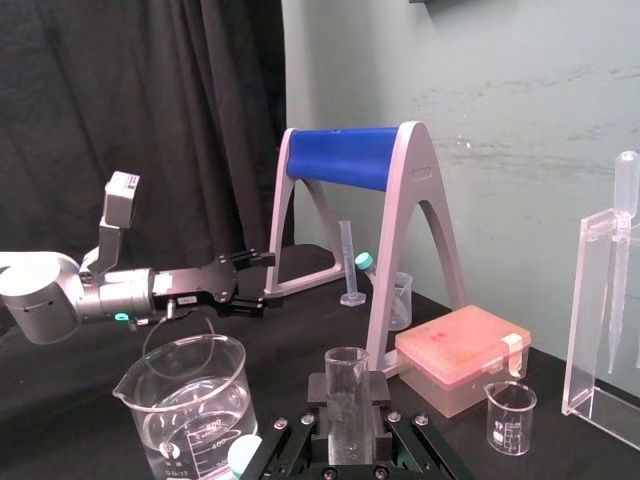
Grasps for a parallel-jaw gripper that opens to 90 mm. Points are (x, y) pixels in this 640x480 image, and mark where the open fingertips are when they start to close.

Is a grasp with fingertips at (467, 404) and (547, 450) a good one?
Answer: Yes

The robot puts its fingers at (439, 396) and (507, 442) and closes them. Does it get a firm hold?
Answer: No

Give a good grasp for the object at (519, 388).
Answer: [[471, 414], [548, 431]]

